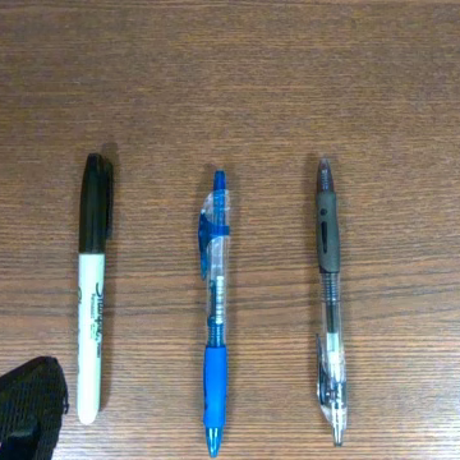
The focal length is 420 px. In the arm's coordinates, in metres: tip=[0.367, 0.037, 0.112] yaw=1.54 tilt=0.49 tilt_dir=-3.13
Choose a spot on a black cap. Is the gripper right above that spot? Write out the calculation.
Black cap: pixel (97, 178)
Where the gripper would land: (273, 305)
Gap right in the image ≈ -0.089 m
Gap up in the image ≈ 0.063 m
Image right, in the arm's axes = (cos(yaw), sin(yaw)) = (cos(1.54), sin(1.54)) = (0.031, 1.000)
Image up, in the arm's axes = (-sin(yaw), cos(yaw)) = (-1.000, 0.031)
Move = gap right × image right + gap up × image up = -0.089 × (0.031, 1.000) + 0.063 × (-1.000, 0.031) = (-0.066, -0.087) m
Goal = tip + move = (0.367, 0.037) + (-0.066, -0.087) = (0.301, -0.050) m
Distance to move = √((-0.066)² + (-0.087)²) = 0.109 m
Lined up (within 0.02 m)? 0.109 ≥ 0.02, so no
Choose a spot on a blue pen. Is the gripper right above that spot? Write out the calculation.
Blue pen: pixel (214, 219)
Where the gripper would land: (273, 305)
Gap right in the image ≈ -0.030 m
Gap up in the image ≈ 0.044 m
Image right, in the arm's axes = (cos(yaw), sin(yaw)) = (cos(1.54), sin(1.54)) = (0.031, 1.000)
Image up, in the arm's axes = (-sin(yaw), cos(yaw)) = (-1.000, 0.031)
Move = gap right × image right + gap up × image up = -0.030 × (0.031, 1.000) + 0.044 × (-1.000, 0.031) = (-0.045, -0.029) m
Goal = tip + move = (0.367, 0.037) + (-0.045, -0.029) = (0.322, 0.008) m
Distance to move = √((-0.045)² + (-0.029)²) = 0.054 m
Lined up (within 0.02 m)? 0.054 ≥ 0.02, so no
